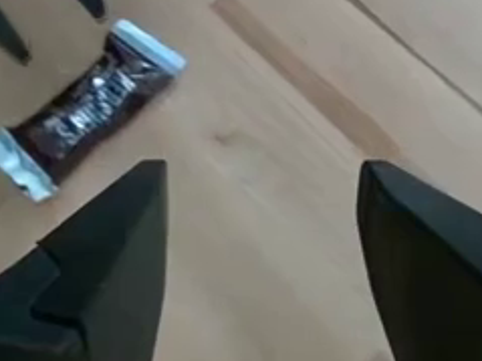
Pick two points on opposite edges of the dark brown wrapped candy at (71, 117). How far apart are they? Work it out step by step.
Physical size ≈ 7.3 cm
Edge pixels: (9, 176), (154, 39)
Size in pixels = √((154 - 9)² + (176 - 39)²) = 199 px
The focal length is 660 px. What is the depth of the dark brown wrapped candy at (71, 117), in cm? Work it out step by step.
Distance = focal length × physical size / size in pixels = 660 × 7.3 / 199 = 24.2 cm
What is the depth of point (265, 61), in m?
0.256
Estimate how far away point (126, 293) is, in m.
0.076
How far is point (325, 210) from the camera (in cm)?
22.8
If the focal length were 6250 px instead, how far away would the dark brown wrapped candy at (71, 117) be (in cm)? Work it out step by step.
Distance = focal length × physical size / size in pixels = 6250 × 7.3 / 199 = 229.3 cm
